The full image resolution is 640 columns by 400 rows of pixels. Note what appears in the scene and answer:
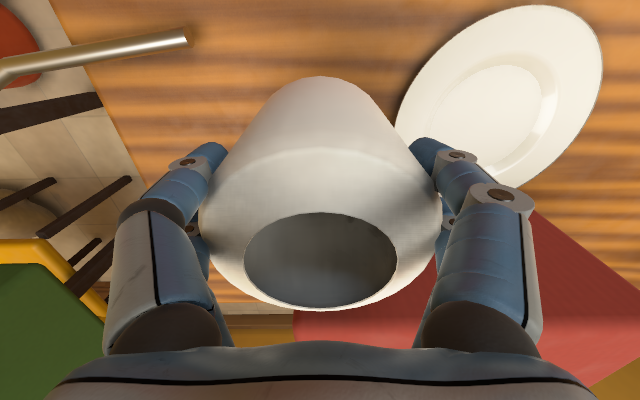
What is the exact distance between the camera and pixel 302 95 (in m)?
0.140

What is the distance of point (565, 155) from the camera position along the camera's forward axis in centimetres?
31.6

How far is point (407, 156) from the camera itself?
0.098 metres

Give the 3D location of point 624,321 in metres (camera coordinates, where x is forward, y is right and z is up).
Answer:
(0.196, 0.261, -0.104)

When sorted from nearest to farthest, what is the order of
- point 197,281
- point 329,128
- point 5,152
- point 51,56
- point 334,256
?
point 197,281
point 329,128
point 334,256
point 51,56
point 5,152

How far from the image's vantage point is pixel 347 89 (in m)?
0.163

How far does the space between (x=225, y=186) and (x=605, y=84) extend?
43.2 cm

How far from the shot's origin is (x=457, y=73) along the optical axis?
250 mm

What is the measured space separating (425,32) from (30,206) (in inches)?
76.53

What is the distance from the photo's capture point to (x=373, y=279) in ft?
0.567

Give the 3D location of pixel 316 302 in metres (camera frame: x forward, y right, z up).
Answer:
(0.172, -0.003, -0.078)

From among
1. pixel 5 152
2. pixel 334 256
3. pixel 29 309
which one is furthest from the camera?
pixel 5 152

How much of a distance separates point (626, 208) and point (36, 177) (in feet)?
7.236

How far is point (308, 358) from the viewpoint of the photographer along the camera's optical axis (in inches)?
1.31

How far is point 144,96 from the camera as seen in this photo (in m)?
0.279

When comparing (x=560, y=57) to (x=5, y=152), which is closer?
(x=560, y=57)

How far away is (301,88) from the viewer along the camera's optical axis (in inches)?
6.20

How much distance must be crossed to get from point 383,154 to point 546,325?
23.5cm

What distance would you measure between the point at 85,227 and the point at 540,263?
2078 millimetres

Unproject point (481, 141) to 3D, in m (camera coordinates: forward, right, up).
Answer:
(0.301, 0.213, 0.077)

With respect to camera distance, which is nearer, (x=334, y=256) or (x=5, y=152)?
(x=334, y=256)

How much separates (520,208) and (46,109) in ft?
4.214

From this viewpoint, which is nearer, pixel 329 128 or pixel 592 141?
pixel 329 128
